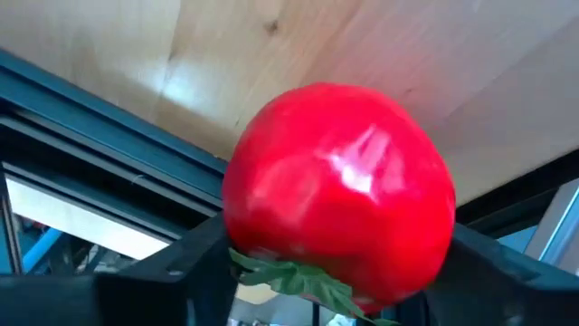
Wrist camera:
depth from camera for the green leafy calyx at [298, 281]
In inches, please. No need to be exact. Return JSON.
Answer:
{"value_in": 3}
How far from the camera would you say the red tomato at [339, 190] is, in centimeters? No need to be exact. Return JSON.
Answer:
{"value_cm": 7}
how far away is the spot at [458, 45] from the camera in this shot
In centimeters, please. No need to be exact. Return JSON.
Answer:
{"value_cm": 9}
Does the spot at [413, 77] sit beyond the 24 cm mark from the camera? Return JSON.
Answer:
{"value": false}
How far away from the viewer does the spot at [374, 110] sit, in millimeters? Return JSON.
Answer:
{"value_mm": 68}
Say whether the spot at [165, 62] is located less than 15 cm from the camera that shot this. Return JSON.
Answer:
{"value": true}
